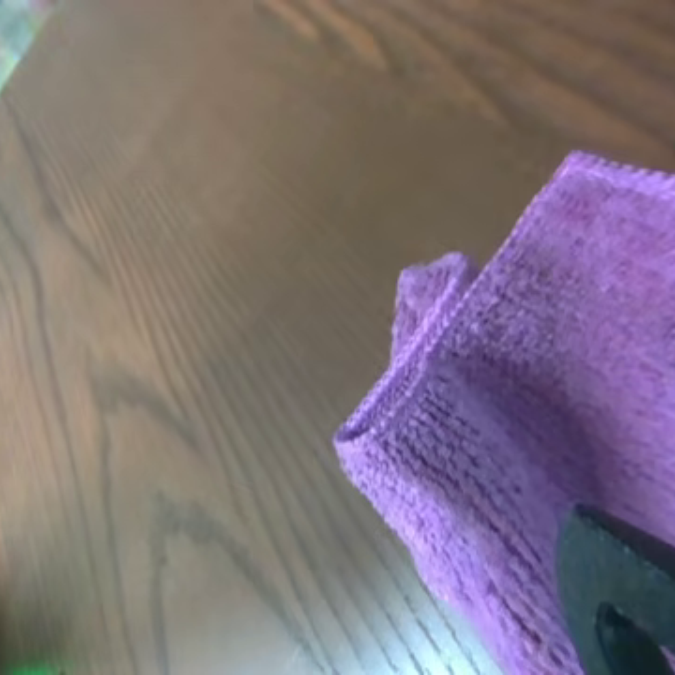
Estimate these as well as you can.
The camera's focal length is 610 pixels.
What's the approach-axis offset to the lilac cloth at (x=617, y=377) from the fingertips (metres)?
0.046 metres
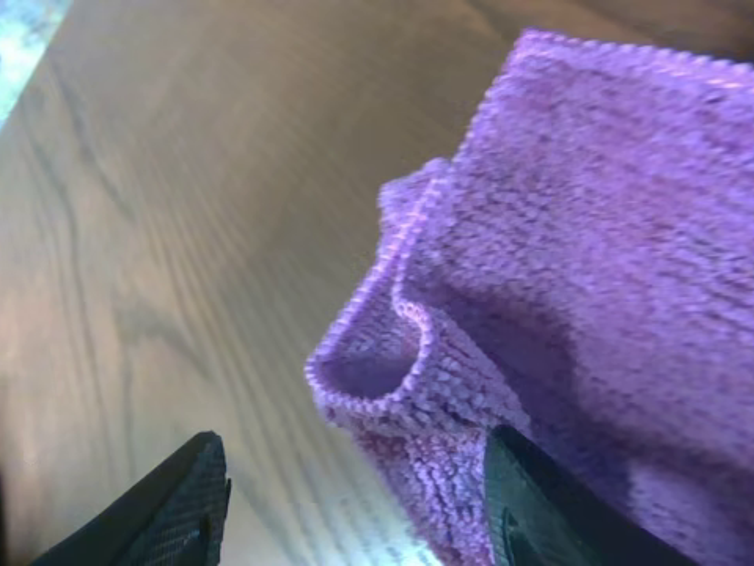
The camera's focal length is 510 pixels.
What's the approach-axis offset to the lilac cloth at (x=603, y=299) from the fingertips (metres)?
0.011 metres
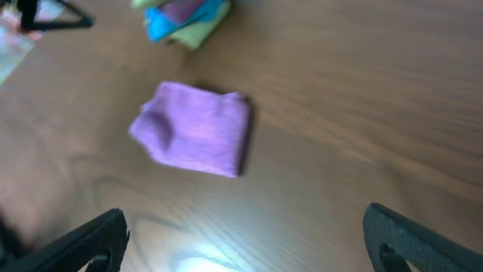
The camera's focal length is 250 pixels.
What's the approach-axis offset to the lilac cloth at (x=189, y=128) from the fingertips (metres)?
0.237 metres
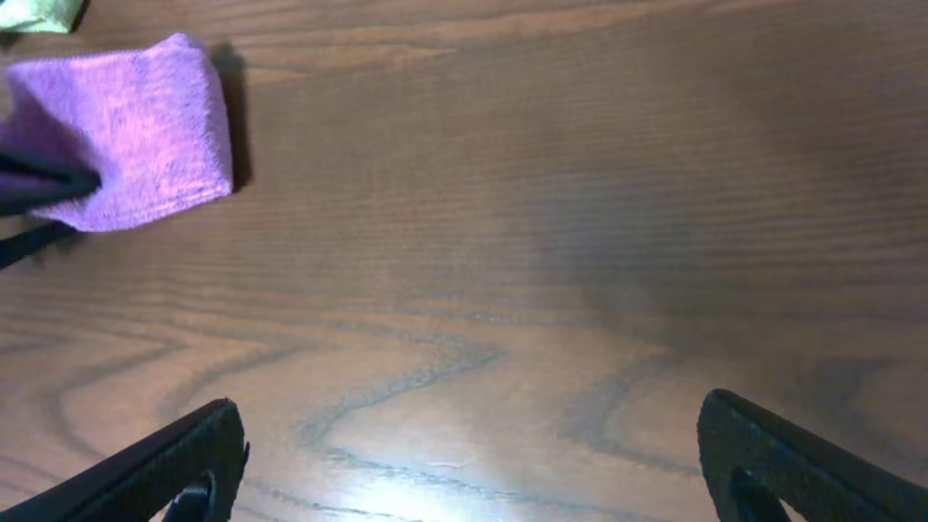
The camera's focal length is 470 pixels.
What's the approach-axis offset to the lilac cloth at (x=118, y=110) from the fingertips (metres)?
0.238 metres
